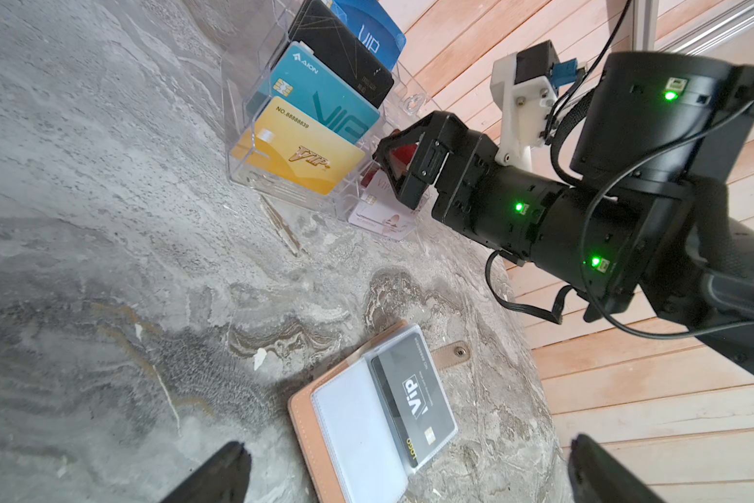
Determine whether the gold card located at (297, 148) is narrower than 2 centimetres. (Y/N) N.
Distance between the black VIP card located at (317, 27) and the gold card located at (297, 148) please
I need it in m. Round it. 0.07 metres.
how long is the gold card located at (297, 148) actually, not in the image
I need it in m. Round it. 0.08 metres.
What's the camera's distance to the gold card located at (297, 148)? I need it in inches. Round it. 9 inches.
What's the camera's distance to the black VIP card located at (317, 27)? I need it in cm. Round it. 20 centimetres.
